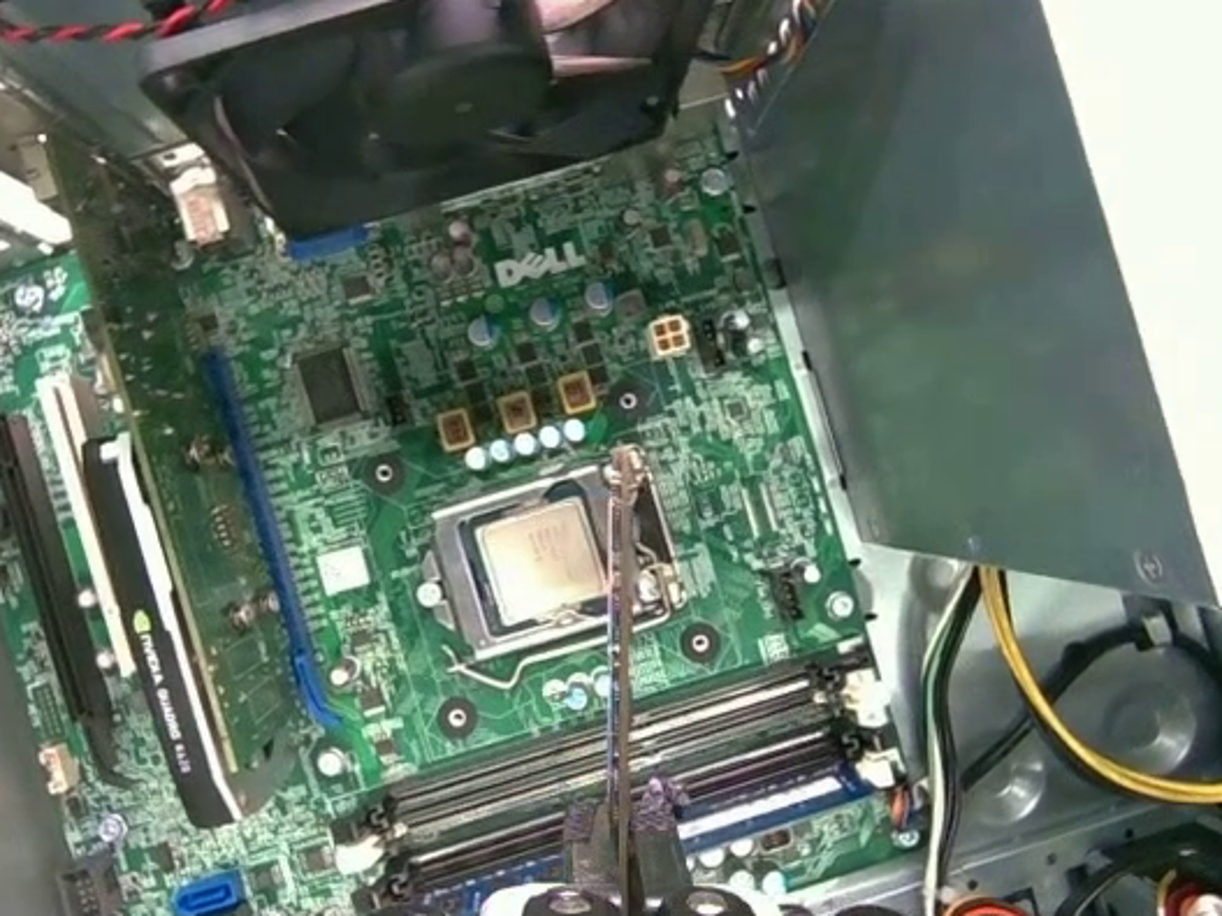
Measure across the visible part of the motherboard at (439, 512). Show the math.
Actual size ≈ 24.3 cm
Endpoints: (4, 618), (806, 424)
Size in pixels = √((806 - 4)² + (618 - 424)²) = 825 px
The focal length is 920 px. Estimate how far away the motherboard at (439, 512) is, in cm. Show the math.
Depth = focal length · actual size / size in pixels = 920 · 24.3 / 825 = 27.1 cm
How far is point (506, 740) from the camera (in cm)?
27.2
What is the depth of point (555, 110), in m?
0.20
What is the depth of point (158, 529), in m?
0.20
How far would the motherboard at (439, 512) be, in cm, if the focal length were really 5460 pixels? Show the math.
Depth = focal length · actual size / size in pixels = 5460 · 24.3 / 825 = 160.8 cm
